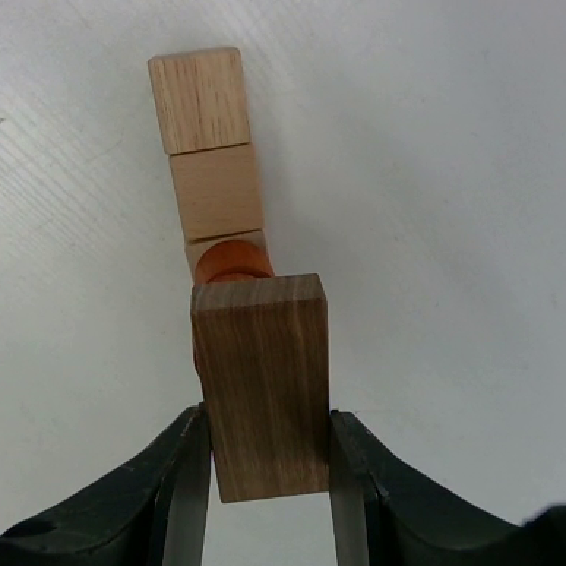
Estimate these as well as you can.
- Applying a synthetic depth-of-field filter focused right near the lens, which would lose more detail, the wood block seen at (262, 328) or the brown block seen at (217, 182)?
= the brown block
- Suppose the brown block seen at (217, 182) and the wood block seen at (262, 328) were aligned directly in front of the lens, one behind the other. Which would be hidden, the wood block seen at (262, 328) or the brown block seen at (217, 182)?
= the brown block
